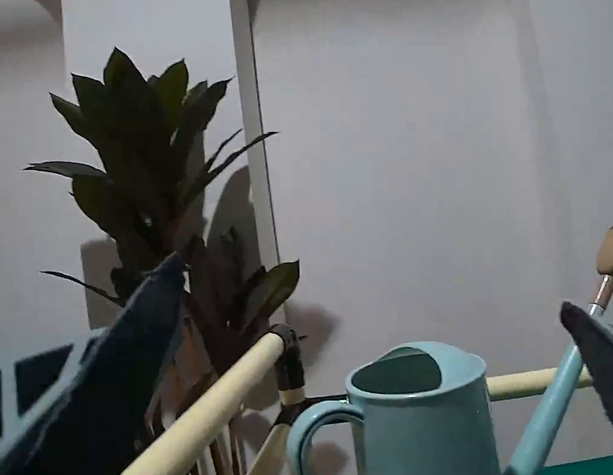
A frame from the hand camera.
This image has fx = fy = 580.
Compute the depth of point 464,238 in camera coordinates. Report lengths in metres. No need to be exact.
1.7
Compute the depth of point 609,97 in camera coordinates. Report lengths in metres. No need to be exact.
1.4
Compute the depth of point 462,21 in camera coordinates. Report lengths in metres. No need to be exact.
1.6
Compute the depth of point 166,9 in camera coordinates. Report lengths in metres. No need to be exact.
1.6
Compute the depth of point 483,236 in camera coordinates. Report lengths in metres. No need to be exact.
1.6
